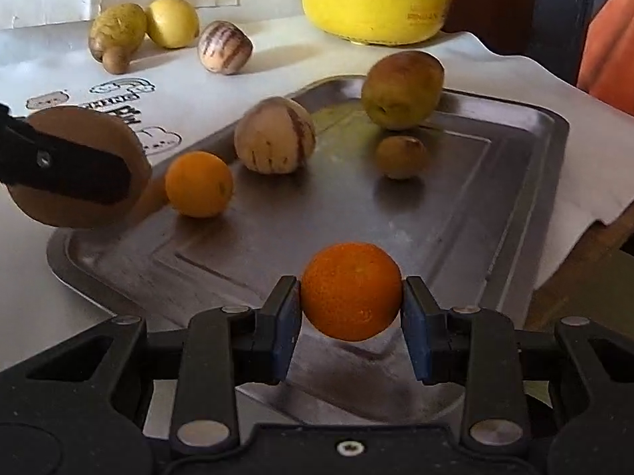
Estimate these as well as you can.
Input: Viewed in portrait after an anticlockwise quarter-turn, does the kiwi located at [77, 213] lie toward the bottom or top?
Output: bottom
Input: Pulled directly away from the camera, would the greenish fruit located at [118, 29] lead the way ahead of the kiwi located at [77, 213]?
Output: yes
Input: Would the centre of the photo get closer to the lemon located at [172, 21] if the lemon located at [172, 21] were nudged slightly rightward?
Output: yes
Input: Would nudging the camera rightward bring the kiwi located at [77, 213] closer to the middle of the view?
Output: no
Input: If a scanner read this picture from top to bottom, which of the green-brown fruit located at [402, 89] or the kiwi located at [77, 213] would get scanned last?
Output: the kiwi
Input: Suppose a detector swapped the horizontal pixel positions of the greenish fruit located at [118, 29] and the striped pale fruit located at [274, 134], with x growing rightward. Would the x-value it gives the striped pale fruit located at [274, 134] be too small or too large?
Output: too small
